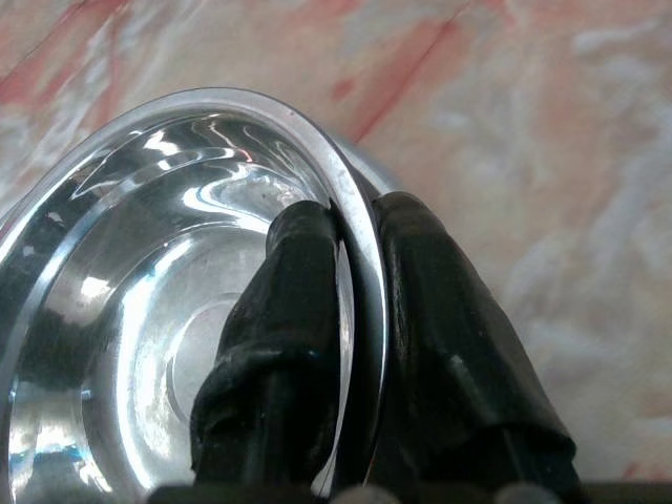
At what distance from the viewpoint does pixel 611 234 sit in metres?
0.129

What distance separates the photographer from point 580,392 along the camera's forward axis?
0.114m

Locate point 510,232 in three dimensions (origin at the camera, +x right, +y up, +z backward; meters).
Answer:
(0.058, 0.004, -0.139)

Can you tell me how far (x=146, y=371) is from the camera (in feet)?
0.486

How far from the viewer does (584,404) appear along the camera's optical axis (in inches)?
4.42

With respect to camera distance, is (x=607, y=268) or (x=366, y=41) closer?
(x=607, y=268)

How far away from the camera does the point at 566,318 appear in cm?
12.3

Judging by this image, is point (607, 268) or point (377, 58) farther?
point (377, 58)

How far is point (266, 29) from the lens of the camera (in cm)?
25.0

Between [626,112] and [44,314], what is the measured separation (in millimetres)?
212

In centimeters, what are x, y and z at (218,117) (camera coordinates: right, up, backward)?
(-3.2, 3.6, -11.9)

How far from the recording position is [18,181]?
258 mm

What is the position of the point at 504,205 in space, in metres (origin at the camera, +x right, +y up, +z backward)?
(0.058, 0.013, -0.144)

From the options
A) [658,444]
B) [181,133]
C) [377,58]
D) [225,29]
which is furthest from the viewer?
[225,29]

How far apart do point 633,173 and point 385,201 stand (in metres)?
0.097

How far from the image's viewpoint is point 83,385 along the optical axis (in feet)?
0.489

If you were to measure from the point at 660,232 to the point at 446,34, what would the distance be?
0.120 metres

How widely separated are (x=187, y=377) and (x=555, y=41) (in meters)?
0.186

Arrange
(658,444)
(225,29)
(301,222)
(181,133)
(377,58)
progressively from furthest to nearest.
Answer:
(225,29)
(377,58)
(181,133)
(658,444)
(301,222)

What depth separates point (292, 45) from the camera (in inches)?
9.16

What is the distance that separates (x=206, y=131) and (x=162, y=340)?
74mm

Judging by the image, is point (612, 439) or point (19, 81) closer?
point (612, 439)

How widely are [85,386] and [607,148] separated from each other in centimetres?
19.6
